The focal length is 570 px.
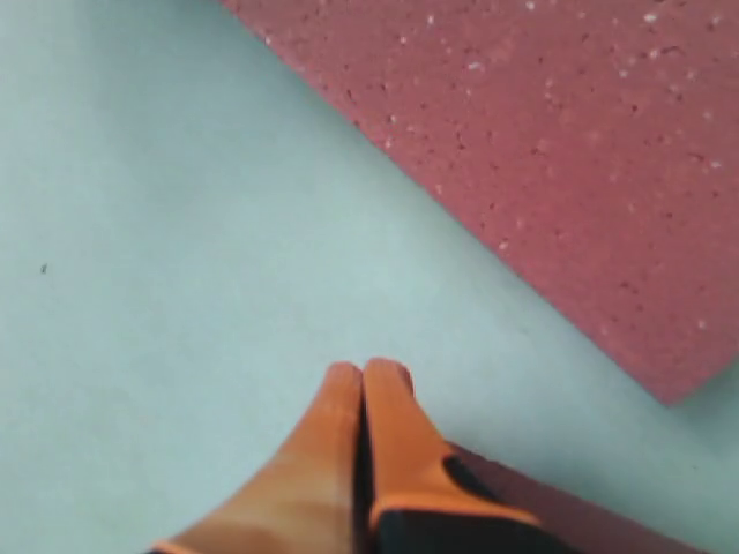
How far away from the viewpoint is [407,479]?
0.07m

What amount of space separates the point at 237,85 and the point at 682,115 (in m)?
0.13

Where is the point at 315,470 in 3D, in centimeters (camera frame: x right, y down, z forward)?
(-0.7, 2.9, 7.6)

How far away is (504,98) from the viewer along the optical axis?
13.3 centimetres

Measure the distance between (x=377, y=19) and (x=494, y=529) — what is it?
11.2 cm

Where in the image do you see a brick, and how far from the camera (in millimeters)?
(555, 150), 133 millimeters

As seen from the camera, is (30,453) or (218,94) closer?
(218,94)

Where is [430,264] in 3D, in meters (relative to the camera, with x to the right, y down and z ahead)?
(0.021, 0.004, 0.193)

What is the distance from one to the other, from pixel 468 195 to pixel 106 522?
19.8 centimetres

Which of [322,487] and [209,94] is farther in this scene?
[209,94]

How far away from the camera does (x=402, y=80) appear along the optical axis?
136 millimetres

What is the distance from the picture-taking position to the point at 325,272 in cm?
19.6

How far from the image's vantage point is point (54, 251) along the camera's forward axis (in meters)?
0.21

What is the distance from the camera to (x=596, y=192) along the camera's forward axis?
0.13m

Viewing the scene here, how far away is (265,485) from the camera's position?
0.237ft

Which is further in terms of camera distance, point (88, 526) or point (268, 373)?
point (88, 526)

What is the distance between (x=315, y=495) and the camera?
70 mm

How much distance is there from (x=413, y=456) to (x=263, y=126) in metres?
0.14
